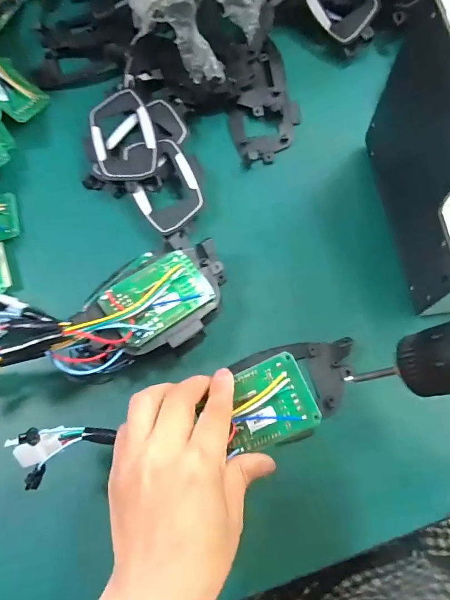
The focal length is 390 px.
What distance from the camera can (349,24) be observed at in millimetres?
416

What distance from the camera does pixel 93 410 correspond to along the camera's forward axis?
31.0 cm

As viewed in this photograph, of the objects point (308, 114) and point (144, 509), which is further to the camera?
point (308, 114)

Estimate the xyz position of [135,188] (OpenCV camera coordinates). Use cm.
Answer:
(-8.2, -10.3, 36.2)

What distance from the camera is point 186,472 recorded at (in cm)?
19.6

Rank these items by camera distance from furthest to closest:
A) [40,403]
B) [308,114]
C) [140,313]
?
[308,114] → [40,403] → [140,313]

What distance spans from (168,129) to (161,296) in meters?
0.181

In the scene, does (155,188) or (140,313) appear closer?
(140,313)

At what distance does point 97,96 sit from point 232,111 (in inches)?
5.94

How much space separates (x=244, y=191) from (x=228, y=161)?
0.039 meters

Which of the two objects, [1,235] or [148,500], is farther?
[1,235]

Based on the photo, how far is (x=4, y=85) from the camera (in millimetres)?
403

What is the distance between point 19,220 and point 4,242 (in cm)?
2.6

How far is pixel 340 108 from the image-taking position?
0.398 meters

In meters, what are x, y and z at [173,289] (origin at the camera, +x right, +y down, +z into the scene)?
(-0.039, -0.008, 0.301)

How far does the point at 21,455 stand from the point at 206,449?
131 mm

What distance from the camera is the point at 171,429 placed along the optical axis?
0.220 meters

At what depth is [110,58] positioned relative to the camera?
0.437 meters

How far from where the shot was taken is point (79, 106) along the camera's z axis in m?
0.422

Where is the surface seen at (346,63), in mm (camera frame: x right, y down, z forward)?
(130, -254, 422)

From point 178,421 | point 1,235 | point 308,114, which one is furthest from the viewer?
point 308,114

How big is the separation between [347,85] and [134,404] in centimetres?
38.1

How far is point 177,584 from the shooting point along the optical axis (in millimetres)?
184
